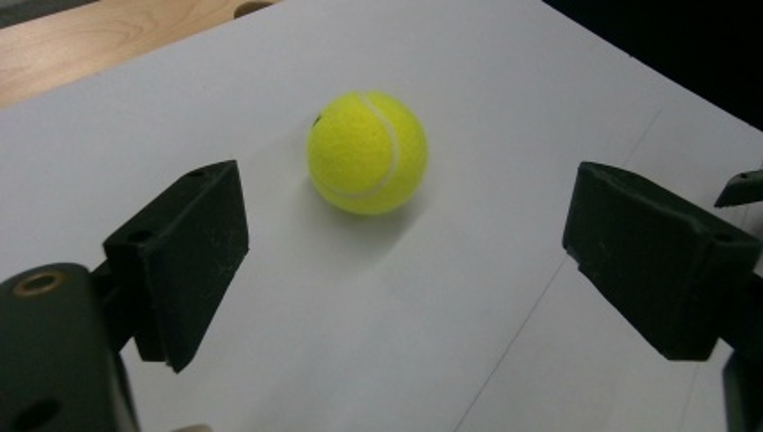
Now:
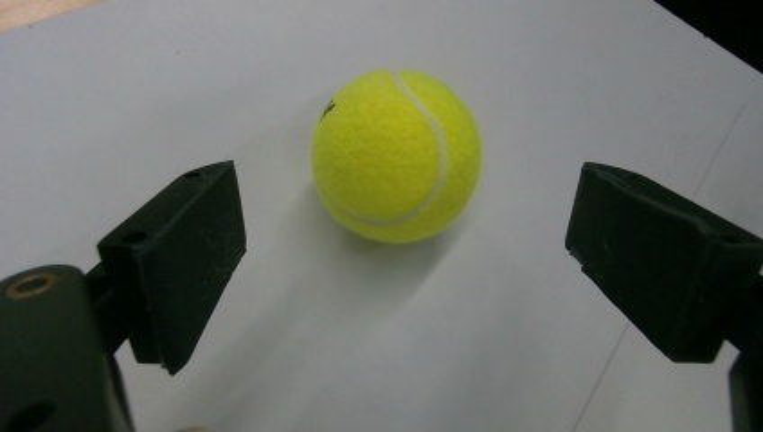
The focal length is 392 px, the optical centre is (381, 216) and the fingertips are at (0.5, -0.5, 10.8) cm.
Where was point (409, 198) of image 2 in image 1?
[373, 176]
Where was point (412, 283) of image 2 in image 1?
[381, 251]
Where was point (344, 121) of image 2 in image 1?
[327, 126]
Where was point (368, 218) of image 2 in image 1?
[347, 193]
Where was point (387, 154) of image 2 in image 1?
[356, 146]
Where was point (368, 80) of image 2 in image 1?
[342, 98]
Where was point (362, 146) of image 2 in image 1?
[339, 142]
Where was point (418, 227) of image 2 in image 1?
[382, 198]
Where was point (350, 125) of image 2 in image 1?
[331, 128]
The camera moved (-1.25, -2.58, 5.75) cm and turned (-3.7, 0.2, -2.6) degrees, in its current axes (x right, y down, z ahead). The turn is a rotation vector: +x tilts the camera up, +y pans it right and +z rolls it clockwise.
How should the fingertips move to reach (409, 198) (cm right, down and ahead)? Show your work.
Same point in image 1: (373, 176)
Lens distortion: small
Corrected for the turn = (373, 176) rotated by (3.7, -0.2, 2.6) degrees = (374, 150)
Parallax in y = 150 − 198 = -48 px
Pixels from centre = 150 − 216 = -66 px
Depth = (focal length × move down − pixels from centre × move ahead) / parallax = (392 × (-2.58) − (-66) × 5.75) / (-48) = (-1011.36 − (-379.5)) / (-48) = -631.86 / (-48) = 13.2 cm
Right of the camera = (x − centre x) × depth / focal length = (409 − 381) × 13.2 / 392 = 0.9 cm
Down from the camera = (y − centre y) × depth / focal length = (198 − 216) × 13.2 / 392 = -0.6 cm
From the fingertips = (right, down, depth) − fingertips = (0.9, -0.6, 13.2) − (0.5, -0.5, 10.8) = (0.4, -0.1, 2.4) cm
Would the fingertips close on that exact spot? no
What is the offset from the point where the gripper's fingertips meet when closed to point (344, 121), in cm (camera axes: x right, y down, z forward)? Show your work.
Same point in image 1: (327, 126)
Lens distortion: small
Corrected for the turn = (327, 126) rotated by (3.7, -0.2, 2.6) degrees = (329, 96)
Parallax in y = 96 − 121 = -25 px
Pixels from centre = 96 − 216 = -120 px
Depth = (focal length × move down − pixels from centre × move ahead) / parallax = (392 × (-2.58) − (-120) × 5.75) / (-25) = (-1011.36 − (-690)) / (-25) = -321.36 / (-25) = 12.9 cm
Right of the camera = (x − centre x) × depth / focal length = (344 − 381) × 12.9 / 392 = -1.2 cm
Down from the camera = (y − centre y) × depth / focal length = (121 − 216) × 12.9 / 392 = -3.1 cm
From the fingertips = (right, down, depth) − fingertips = (-1.2, -3.1, 12.9) − (0.5, -0.5, 10.8) = (-1.7, -2.6, 2.1) cm
Would the fingertips close on that exact spot? no
